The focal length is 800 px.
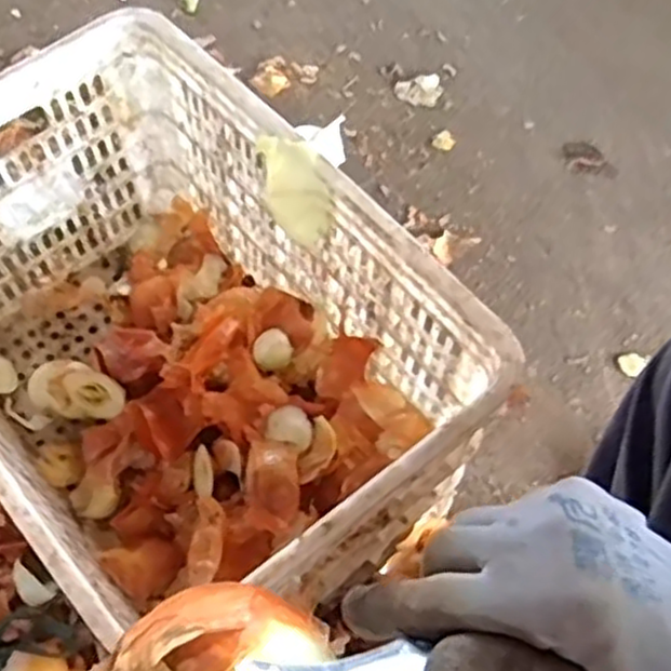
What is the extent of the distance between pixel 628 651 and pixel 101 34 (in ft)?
2.237

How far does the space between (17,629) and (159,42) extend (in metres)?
0.564

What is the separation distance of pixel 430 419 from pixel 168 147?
0.415m

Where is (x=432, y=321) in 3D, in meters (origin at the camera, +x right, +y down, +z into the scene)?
(0.077, -0.010, 0.656)

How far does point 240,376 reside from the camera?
30.64 inches

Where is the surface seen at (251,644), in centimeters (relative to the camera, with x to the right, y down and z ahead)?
(-3.0, 11.1, 27.7)

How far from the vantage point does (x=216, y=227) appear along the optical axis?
0.917 m

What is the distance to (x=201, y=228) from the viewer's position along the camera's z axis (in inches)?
36.50

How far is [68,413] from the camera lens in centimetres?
80.5

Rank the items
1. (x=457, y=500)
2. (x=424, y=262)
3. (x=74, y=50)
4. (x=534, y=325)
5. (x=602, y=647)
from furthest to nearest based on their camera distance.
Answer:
1. (x=534, y=325)
2. (x=457, y=500)
3. (x=74, y=50)
4. (x=424, y=262)
5. (x=602, y=647)

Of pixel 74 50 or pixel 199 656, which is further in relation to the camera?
pixel 74 50

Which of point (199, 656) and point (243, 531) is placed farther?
point (243, 531)

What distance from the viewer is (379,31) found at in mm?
1157

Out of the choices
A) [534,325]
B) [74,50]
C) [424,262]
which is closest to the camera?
[424,262]

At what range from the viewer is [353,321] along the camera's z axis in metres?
0.772

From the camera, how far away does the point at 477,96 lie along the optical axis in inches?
43.50

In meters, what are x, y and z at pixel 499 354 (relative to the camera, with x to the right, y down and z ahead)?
(0.118, 0.015, 0.594)

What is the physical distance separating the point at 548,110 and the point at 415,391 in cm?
51.3

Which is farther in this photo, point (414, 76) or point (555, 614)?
point (414, 76)

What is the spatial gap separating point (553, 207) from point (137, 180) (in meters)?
0.498

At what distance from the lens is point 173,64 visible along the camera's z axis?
754 millimetres

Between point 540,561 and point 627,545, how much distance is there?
38 mm

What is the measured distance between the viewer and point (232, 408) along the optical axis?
2.429 ft
